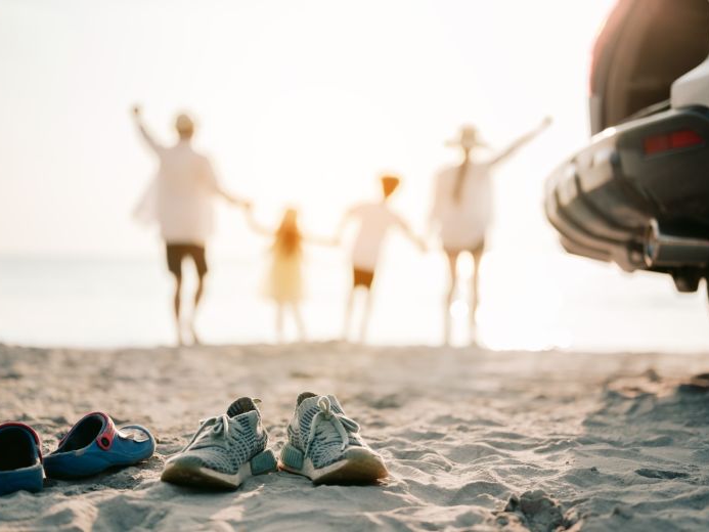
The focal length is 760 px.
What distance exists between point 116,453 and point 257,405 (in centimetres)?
52

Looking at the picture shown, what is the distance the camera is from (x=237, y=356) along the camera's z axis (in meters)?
6.59

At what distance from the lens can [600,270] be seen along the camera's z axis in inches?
1727

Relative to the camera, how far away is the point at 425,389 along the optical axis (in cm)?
507

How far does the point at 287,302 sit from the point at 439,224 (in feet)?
7.31

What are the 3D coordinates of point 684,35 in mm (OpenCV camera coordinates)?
(1745, -1219, 4010)

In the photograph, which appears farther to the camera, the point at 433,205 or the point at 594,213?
the point at 433,205

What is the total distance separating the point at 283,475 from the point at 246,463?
0.18m

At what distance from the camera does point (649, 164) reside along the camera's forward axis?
10.3ft

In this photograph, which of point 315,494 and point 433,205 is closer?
point 315,494

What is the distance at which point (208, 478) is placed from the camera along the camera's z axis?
2.41m

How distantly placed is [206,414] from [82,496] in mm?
1672

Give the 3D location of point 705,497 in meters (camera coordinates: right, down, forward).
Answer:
(1.10, 0.73, 2.38)

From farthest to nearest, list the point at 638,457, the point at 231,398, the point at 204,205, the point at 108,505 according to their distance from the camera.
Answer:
the point at 204,205, the point at 231,398, the point at 638,457, the point at 108,505

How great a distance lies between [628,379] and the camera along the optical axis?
17.7 ft

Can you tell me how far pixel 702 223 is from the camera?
133 inches

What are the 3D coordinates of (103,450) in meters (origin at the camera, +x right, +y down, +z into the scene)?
(-0.87, 0.64, 2.65)

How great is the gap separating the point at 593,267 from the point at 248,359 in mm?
43582

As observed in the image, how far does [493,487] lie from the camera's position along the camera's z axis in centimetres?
257

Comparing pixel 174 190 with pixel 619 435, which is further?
pixel 174 190

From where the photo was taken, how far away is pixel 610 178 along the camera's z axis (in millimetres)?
3360

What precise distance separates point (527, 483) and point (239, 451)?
0.99m

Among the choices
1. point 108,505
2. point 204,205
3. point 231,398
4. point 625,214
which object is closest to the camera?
point 108,505
